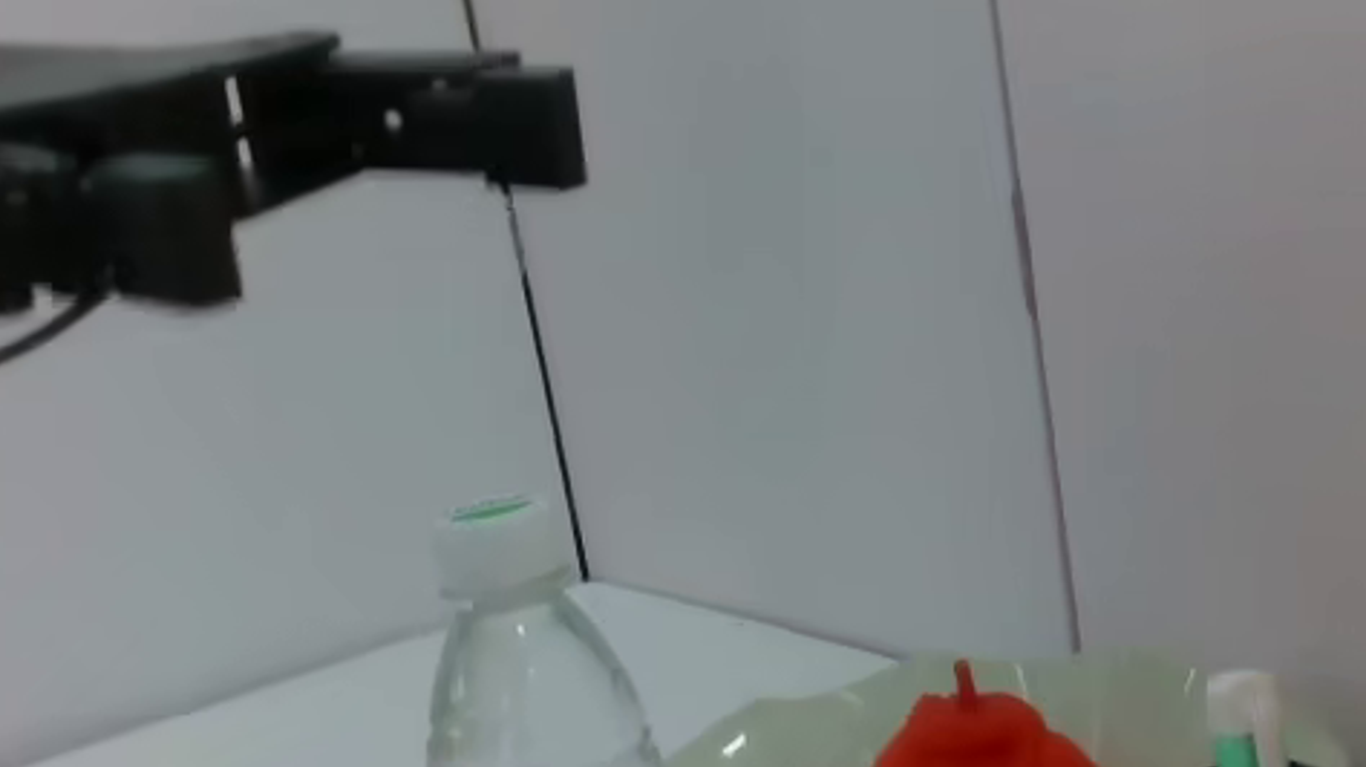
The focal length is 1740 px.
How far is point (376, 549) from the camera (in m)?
0.97
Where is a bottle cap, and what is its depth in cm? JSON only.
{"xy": [497, 543], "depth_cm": 41.9}
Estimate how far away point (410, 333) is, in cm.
96.1
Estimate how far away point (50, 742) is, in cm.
88.7
